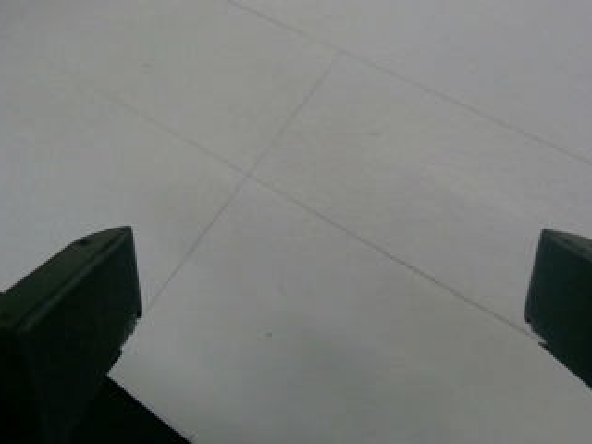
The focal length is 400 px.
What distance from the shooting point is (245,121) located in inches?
8.36

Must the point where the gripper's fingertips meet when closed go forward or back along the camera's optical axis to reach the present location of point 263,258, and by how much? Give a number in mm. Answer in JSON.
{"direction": "forward", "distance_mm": 72}

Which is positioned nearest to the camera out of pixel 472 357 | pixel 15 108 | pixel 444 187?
pixel 472 357

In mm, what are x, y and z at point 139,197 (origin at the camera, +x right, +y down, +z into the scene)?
(-77, -12, 199)

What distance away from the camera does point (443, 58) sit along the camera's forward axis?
0.729 ft

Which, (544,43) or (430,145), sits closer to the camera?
(430,145)

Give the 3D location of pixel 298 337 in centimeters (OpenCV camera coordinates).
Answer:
(0.1, 4.9, 17.2)

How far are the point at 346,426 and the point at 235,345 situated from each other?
0.06 meters

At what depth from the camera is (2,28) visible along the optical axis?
0.24 meters

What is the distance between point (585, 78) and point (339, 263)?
0.550ft

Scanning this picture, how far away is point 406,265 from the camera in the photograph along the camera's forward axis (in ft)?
0.59

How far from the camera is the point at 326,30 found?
0.23 meters

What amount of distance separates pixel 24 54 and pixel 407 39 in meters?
0.22

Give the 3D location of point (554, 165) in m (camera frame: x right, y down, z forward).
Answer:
(0.126, -0.027, 0.196)

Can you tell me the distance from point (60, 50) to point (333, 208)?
0.19 m

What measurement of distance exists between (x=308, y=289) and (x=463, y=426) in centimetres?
8.2

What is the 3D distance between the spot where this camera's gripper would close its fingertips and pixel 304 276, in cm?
7.1

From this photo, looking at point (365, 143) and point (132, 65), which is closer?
point (365, 143)

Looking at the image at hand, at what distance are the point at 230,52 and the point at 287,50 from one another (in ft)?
0.11

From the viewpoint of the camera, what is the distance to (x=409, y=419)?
15.9cm

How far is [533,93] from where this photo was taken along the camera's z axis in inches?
8.32

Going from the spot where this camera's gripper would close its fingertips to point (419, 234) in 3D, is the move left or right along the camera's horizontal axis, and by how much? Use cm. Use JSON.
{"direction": "right", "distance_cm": 4.9}

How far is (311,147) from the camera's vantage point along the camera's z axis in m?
0.20

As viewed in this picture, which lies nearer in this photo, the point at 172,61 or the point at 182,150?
the point at 182,150

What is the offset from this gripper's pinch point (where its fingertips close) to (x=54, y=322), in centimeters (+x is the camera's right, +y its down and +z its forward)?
(-4.5, 0.9, -5.2)

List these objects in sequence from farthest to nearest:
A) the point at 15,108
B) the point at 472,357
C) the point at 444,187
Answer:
1. the point at 15,108
2. the point at 444,187
3. the point at 472,357

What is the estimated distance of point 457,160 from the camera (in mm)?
199
